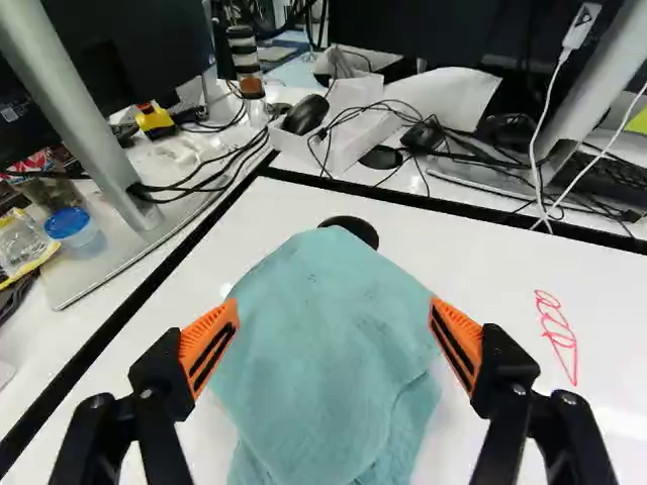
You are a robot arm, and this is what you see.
### quick check: the point at (x=262, y=322) or the point at (x=155, y=434) closer to cam?
the point at (x=155, y=434)

### Judge whether the point at (x=351, y=12) lies more than 0.16 metres away from the camera. Write 1 for yes and 0 for no.
1

### i need the depth for the point at (x=528, y=421)
Report lengths in metres.
0.092 metres

### how far between the point at (x=407, y=449) and the point at (x=446, y=178)
Report lengths in metres.
0.380 metres

### distance from camera to the point at (x=446, y=178)? Report lengths in metres.
0.408 metres

